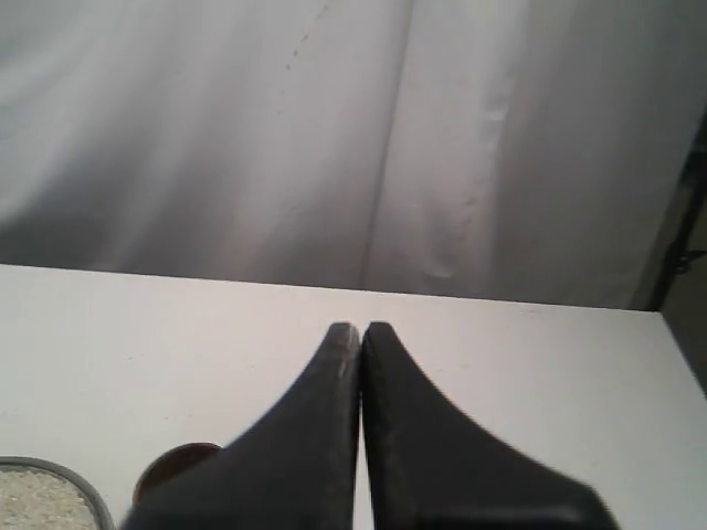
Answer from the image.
### What's the depth of point 213,272 in this frame in millimeters?
894mm

### Give me the range from the camera to point 407,30. Use millimeters.
683mm

### What depth would a depth sensor at the camera report for point 57,241 in millimeters?
873mm

### Judging by depth only, is point 50,261 nearer to the viewer than point 632,466?
No

### From where this photo was taken, how far away is point 59,339 in millimeters?
597mm

### how far apart point 407,30 and point 207,22
Use millimeters.
257mm

### How far into the scene is point 207,22, counting from the camera in millimeters?
708mm

